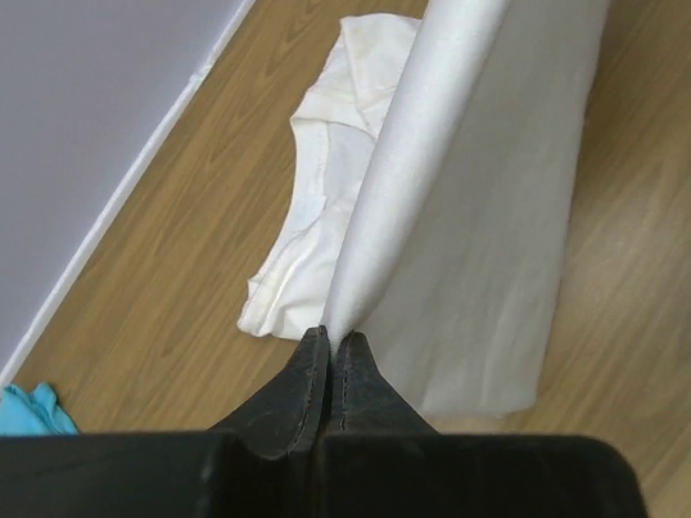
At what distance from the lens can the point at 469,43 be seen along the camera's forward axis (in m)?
0.132

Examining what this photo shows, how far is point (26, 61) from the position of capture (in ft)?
1.284

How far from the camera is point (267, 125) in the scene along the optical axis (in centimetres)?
44.3

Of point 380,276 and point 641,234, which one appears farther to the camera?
point 641,234

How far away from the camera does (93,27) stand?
0.415 metres

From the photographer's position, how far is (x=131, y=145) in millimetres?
495

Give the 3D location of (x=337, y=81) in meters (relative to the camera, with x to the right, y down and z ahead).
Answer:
(-0.007, -0.144, 0.416)

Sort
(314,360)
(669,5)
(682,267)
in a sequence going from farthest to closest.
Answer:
(669,5), (682,267), (314,360)

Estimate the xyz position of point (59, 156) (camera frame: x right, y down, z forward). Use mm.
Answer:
(-250, -90, 448)

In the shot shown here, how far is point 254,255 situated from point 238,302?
0.041 meters

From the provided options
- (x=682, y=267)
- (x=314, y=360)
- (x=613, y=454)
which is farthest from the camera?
(x=682, y=267)

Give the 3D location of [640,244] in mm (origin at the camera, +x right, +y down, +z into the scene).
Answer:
(180, -9, 302)

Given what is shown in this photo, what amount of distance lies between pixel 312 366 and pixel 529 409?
240mm

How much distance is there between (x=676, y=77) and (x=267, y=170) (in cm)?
30.1

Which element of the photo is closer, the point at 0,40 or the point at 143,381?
the point at 0,40

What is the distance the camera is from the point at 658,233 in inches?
11.78

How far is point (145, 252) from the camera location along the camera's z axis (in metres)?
0.466

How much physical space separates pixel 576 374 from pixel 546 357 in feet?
0.064

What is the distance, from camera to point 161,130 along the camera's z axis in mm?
502

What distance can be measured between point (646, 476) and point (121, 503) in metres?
0.321

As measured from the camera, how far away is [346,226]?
1.194ft

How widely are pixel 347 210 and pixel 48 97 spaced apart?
26.4 centimetres

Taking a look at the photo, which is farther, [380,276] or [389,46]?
[389,46]
